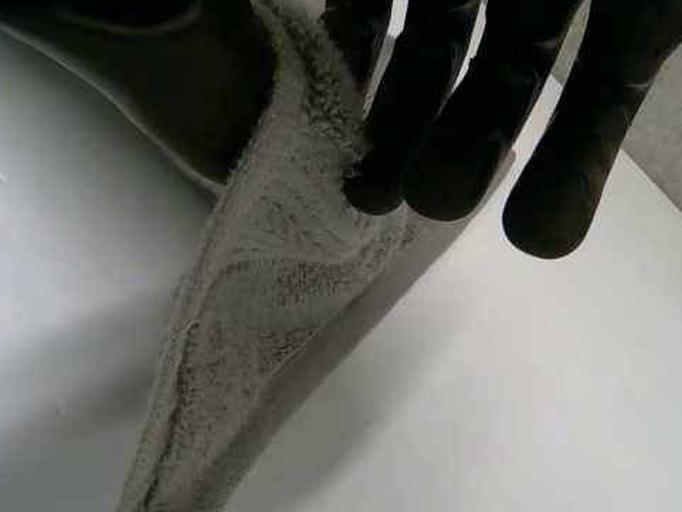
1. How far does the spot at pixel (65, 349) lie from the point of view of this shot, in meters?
0.217 meters
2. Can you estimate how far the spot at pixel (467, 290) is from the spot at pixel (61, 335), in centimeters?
21.5 centimeters
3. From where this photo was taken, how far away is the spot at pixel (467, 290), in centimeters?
33.2 centimeters
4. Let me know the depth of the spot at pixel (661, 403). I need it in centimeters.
37.3 centimeters
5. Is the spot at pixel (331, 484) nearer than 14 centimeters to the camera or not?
no
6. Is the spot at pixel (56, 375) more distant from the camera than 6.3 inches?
yes
